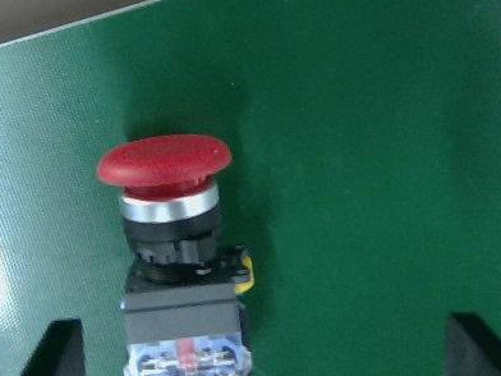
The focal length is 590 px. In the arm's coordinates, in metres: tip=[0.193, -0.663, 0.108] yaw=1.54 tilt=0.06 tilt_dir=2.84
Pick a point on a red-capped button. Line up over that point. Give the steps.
Red-capped button: pixel (157, 168)
Spot straight below the gripper: (251, 285)
Gap right in the image ≈ -0.027 m
Gap up in the image ≈ 0.043 m
Image right, in the arm's axes = (cos(yaw), sin(yaw)) = (cos(1.54), sin(1.54)) = (0.031, 1.000)
Image up, in the arm's axes = (-sin(yaw), cos(yaw)) = (-1.000, 0.031)
Move = gap right · image right + gap up · image up = -0.027 · (0.031, 1.000) + 0.043 · (-1.000, 0.031) = (-0.044, -0.026) m
Goal = tip + move = (0.193, -0.663) + (-0.044, -0.026) = (0.149, -0.689) m
Length of the move = √((-0.044)² + (-0.026)²) = 0.051 m
Lined up before moving (within 0.02 m)? 0.051 ≥ 0.02, so no
